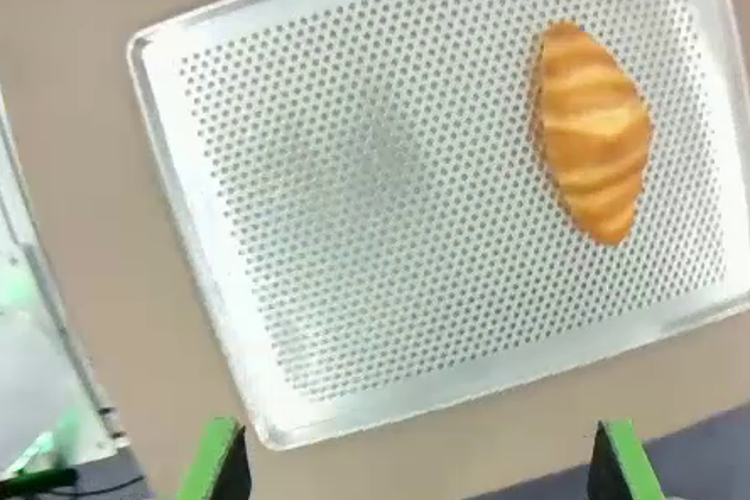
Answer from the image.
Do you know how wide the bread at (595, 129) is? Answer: Around 2.8 inches, I'd say.
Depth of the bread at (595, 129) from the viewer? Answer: Roughly 13.8 inches from the viewpoint.
